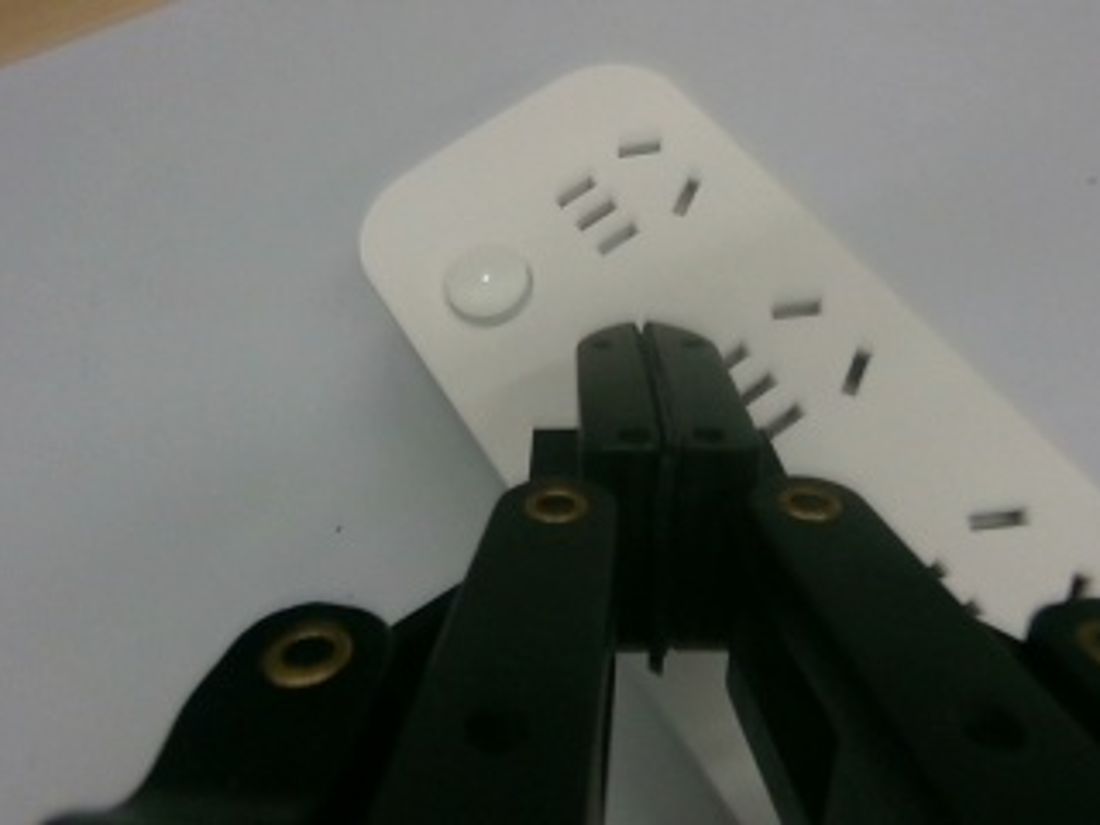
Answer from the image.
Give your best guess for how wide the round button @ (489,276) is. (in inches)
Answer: Approx. 0.6 in.
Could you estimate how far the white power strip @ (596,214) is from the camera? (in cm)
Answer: Approx. 13.0 cm.
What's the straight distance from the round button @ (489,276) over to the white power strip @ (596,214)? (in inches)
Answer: Approx. 0.9 in.
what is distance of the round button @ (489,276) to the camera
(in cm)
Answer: Approx. 12.6 cm.
